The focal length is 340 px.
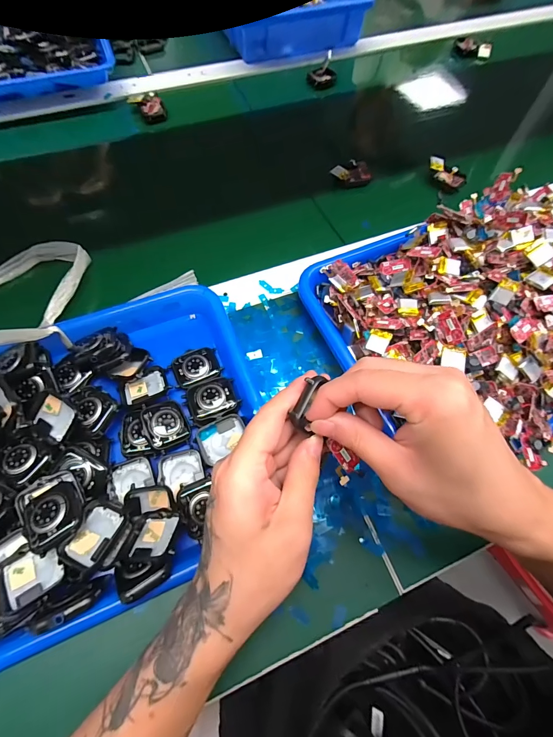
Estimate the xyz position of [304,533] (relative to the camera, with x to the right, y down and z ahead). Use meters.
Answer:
(0.015, 0.092, 0.189)

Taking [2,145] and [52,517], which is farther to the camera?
[2,145]

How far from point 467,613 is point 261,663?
13.18 inches

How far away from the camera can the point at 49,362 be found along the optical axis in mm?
313

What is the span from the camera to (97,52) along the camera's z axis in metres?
0.531

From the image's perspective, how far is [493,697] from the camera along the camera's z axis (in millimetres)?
320

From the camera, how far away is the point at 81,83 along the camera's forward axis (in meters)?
0.501

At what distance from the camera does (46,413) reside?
300 millimetres

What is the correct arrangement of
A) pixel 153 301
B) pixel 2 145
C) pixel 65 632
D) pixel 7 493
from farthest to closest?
pixel 2 145
pixel 153 301
pixel 7 493
pixel 65 632

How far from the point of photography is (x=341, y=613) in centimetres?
26.9

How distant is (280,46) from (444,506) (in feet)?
2.392

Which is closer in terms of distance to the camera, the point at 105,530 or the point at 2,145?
the point at 105,530

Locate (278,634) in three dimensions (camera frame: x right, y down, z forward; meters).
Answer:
(0.002, 0.202, 0.258)

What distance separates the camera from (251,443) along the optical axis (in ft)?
0.623

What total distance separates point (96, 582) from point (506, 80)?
1387mm

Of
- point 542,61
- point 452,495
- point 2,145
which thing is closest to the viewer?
point 452,495

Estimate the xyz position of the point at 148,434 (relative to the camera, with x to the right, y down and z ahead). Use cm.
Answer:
(-11.1, 5.7, 29.5)

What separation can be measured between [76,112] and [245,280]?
43.1 centimetres

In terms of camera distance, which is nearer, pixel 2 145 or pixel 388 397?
pixel 388 397

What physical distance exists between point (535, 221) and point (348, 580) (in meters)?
0.381

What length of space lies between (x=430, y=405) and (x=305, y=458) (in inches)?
3.26

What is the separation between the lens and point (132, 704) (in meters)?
0.177

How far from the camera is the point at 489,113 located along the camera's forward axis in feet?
3.286
